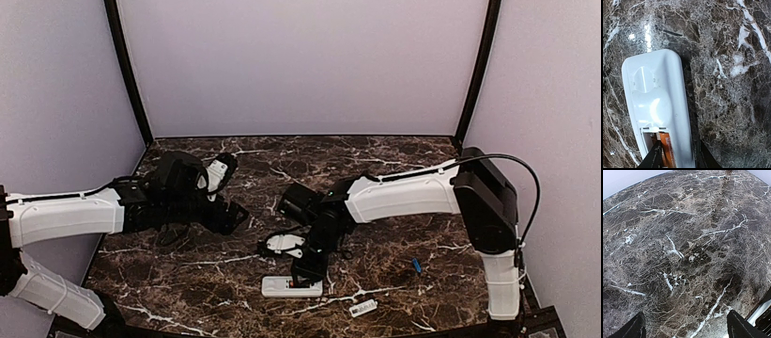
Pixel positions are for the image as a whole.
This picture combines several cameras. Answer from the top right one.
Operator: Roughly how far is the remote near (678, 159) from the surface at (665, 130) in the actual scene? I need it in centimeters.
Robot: 2.9 cm
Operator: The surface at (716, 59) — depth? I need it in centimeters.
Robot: 9.2 cm
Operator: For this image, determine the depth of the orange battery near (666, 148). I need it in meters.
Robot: 0.083 m
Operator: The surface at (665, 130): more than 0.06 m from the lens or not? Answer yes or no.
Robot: Yes
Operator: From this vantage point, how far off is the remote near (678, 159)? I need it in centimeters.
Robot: 8.4 cm
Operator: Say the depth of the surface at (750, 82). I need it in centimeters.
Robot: 9.0 cm
